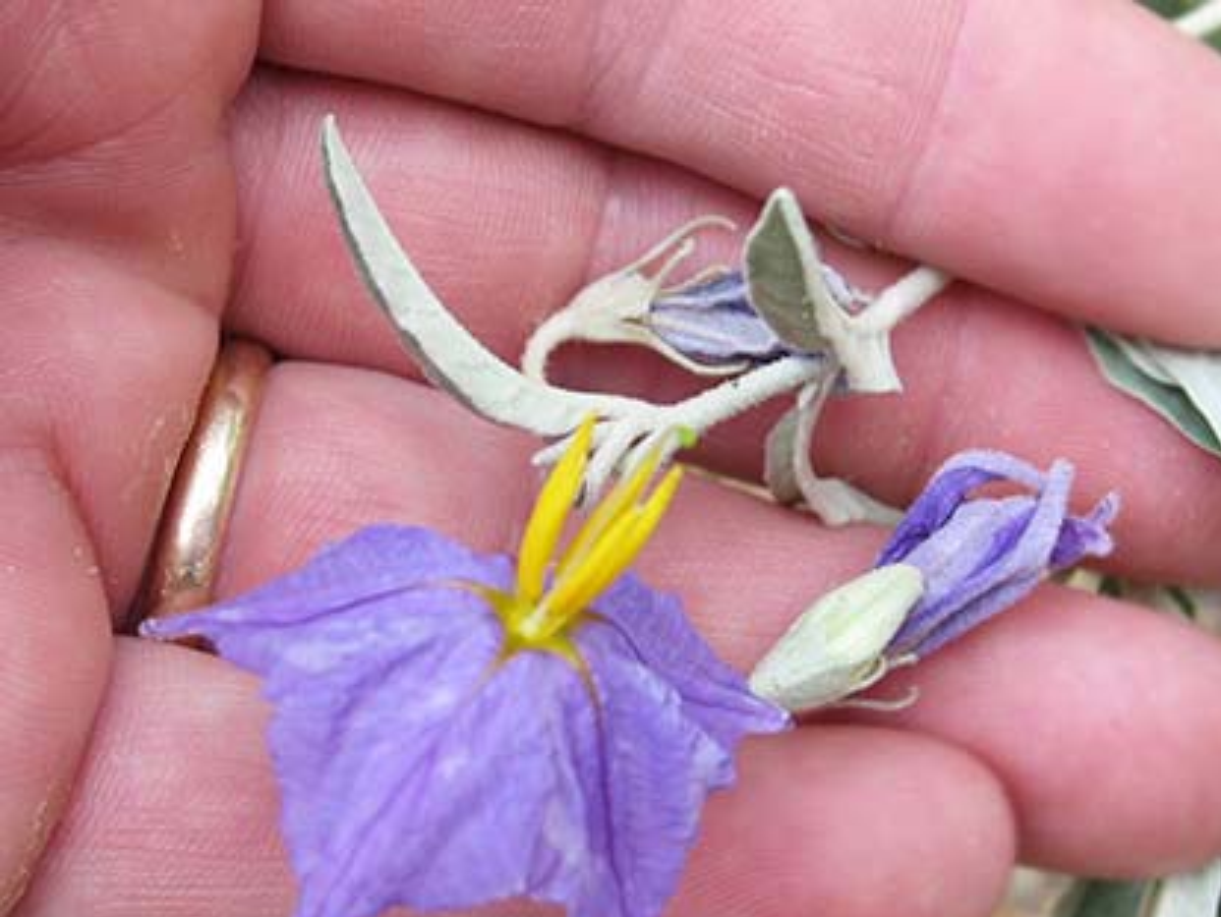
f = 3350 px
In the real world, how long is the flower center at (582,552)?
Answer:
15 millimetres.
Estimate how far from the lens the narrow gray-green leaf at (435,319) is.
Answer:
212 millimetres.
